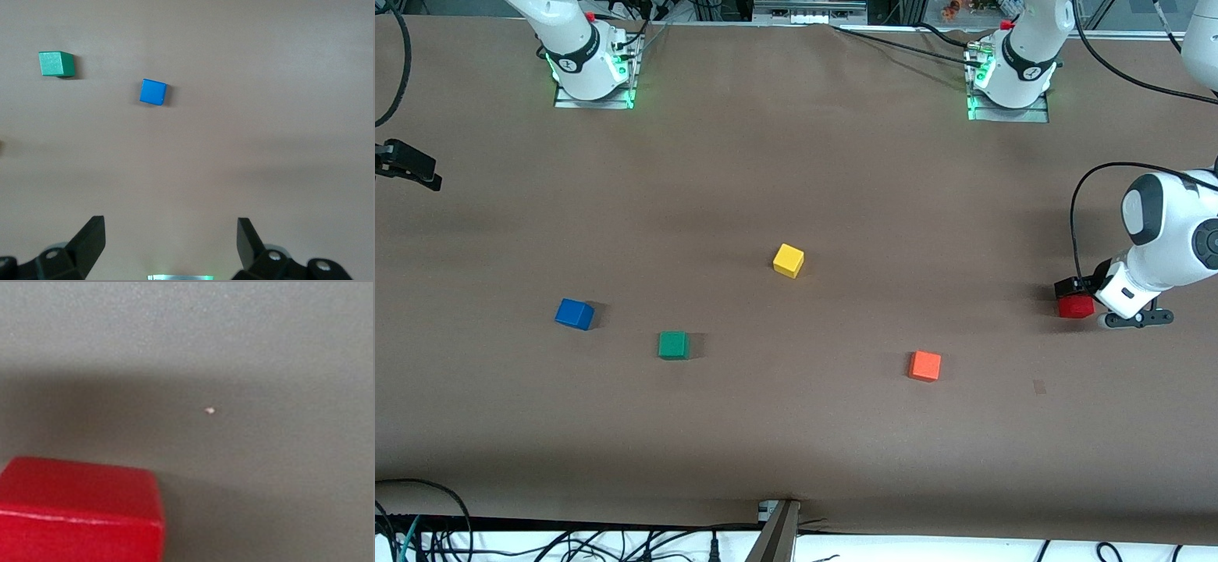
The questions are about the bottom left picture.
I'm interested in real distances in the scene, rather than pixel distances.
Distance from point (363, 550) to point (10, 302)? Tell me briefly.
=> It's about 5.9 inches.
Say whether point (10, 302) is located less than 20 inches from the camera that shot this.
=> Yes.
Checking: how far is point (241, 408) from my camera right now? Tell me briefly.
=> Looks like 7.5 inches.
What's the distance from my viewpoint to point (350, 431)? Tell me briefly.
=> Roughly 7.7 inches.
